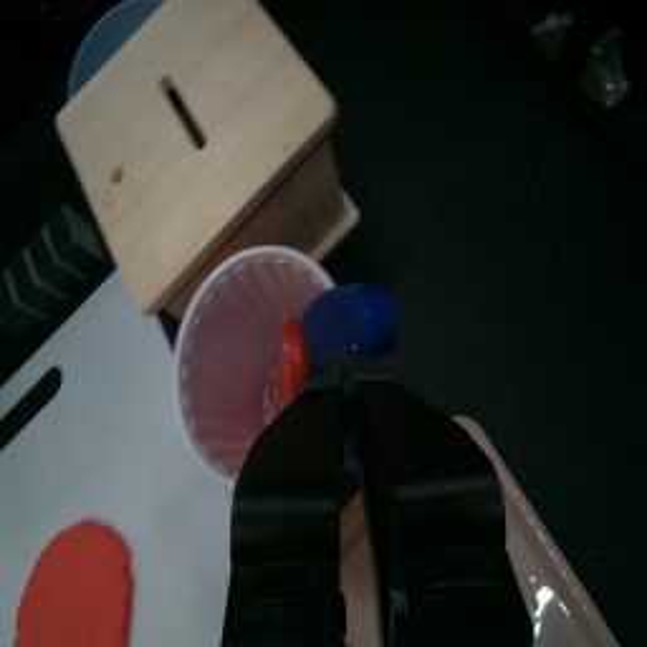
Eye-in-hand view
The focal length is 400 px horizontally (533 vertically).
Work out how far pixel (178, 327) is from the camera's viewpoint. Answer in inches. roughly 13.5 in
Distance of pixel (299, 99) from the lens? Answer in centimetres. roughly 23.8 cm
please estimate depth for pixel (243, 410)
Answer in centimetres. roughly 26.9 cm
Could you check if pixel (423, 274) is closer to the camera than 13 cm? no
